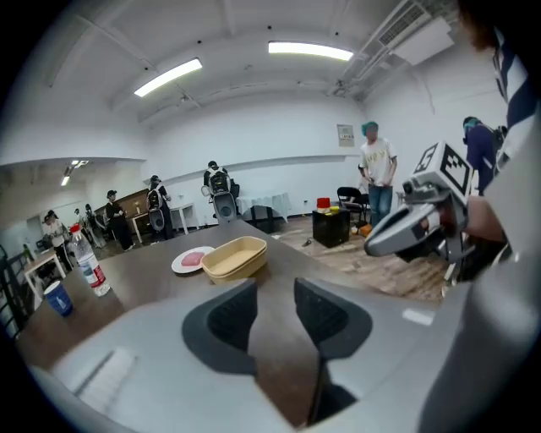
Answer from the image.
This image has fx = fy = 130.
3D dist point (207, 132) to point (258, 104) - 1.3 meters
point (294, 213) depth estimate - 3.2 meters
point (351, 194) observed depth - 2.0 meters
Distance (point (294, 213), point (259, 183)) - 1.1 meters
